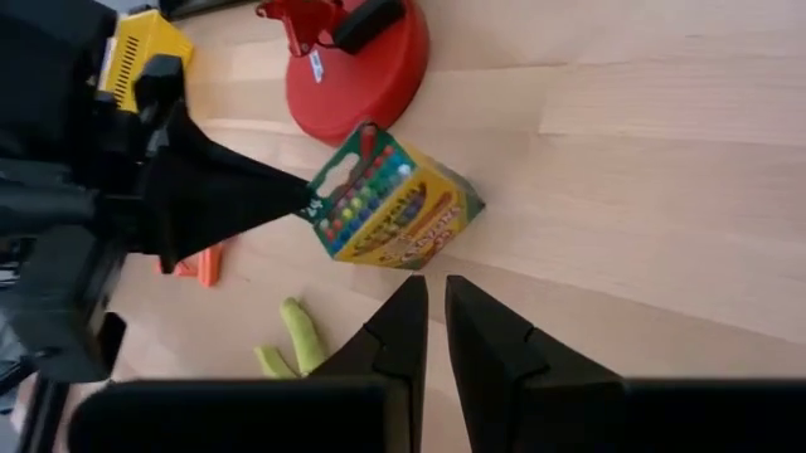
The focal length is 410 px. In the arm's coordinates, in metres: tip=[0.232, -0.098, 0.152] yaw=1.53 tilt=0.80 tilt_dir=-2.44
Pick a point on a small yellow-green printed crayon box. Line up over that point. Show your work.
Small yellow-green printed crayon box: pixel (391, 215)
Going straight down, the gripper lands at: (579, 301)
Error right in the image ≈ -0.076 m
Error up in the image ≈ 0.046 m
Image right, in the arm's axes = (cos(yaw), sin(yaw)) = (cos(1.53), sin(1.53)) = (0.041, 0.999)
Image up, in the arm's axes = (-sin(yaw), cos(yaw)) = (-0.999, 0.041)
Move = error right × image right + error up × image up = -0.076 × (0.041, 0.999) + 0.046 × (-0.999, 0.041) = (-0.049, -0.074) m
Goal = tip + move = (0.232, -0.098) + (-0.049, -0.074) = (0.183, -0.172) m
Length of the move = √((-0.049)² + (-0.074)²) = 0.089 m
Lined up before moving (within 0.02 m)? 0.089 ≥ 0.02, so no
